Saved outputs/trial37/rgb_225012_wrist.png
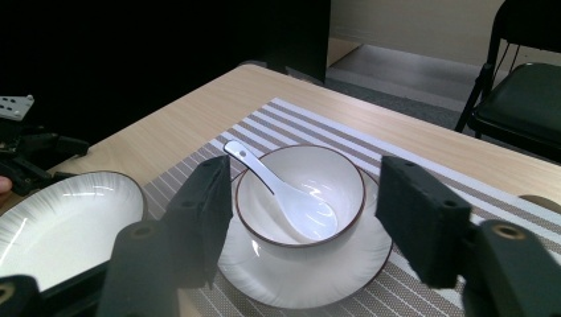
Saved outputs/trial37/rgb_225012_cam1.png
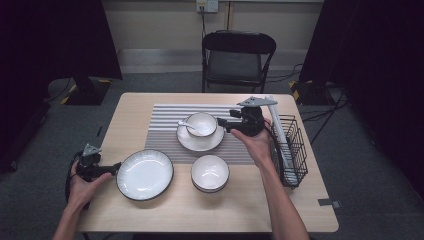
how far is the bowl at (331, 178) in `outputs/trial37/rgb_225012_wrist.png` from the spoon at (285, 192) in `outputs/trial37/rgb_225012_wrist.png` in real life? 1.9 inches
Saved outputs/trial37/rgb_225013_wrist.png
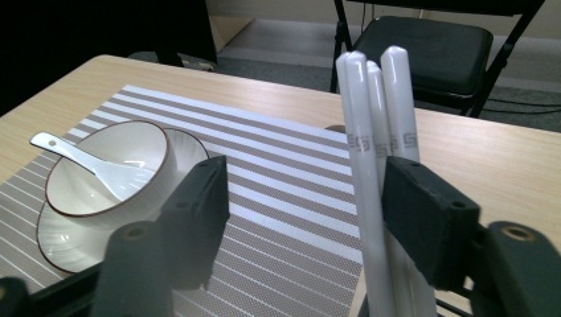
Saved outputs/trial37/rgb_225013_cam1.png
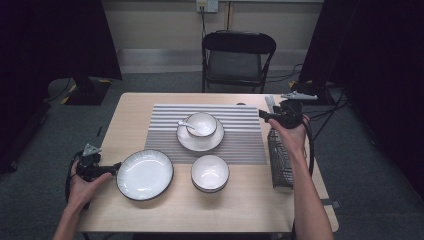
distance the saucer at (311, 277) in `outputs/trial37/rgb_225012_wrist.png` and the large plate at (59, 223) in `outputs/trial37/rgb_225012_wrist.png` 12.1 inches
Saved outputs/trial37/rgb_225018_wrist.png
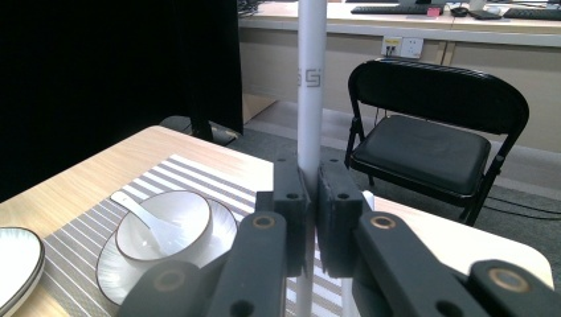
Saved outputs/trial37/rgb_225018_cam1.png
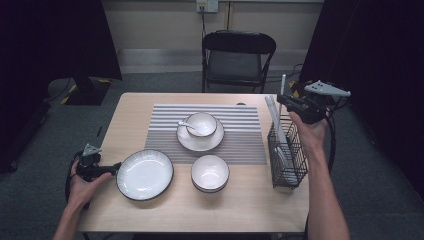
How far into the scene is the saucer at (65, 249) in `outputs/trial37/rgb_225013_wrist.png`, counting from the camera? 10.9 inches
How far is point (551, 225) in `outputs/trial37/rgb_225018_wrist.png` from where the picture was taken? 48.2 inches
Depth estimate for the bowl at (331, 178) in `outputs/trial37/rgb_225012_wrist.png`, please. 11.1 inches
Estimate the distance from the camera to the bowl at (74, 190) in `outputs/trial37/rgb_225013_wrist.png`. 11.0 inches
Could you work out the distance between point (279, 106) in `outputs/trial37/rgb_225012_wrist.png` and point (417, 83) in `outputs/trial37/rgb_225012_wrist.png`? 57.8 inches
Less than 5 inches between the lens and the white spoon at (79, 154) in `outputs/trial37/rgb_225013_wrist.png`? No
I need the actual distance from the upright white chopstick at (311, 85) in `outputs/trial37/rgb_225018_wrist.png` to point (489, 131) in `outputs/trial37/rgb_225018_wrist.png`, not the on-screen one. 32.6 inches
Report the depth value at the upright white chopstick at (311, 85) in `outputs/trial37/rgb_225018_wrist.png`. 3.3 inches
